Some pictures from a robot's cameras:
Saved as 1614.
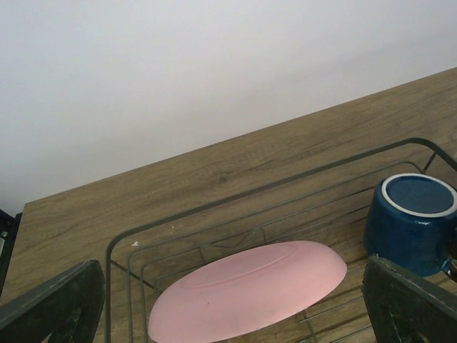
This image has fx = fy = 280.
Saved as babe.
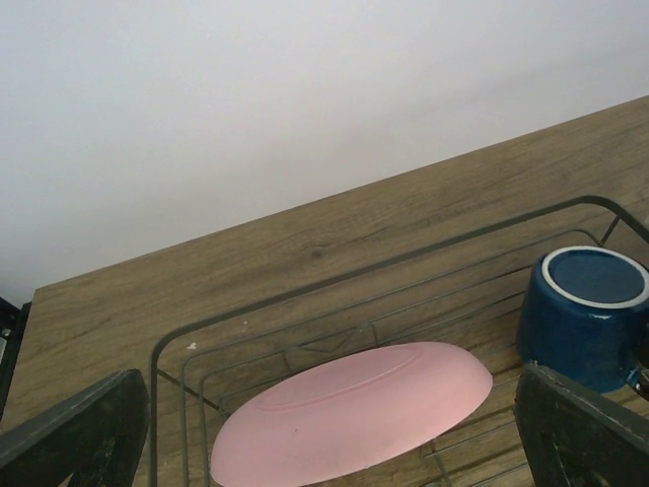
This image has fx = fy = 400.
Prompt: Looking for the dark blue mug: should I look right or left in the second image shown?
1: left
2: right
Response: 2

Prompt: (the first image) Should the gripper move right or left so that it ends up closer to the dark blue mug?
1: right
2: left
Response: 1

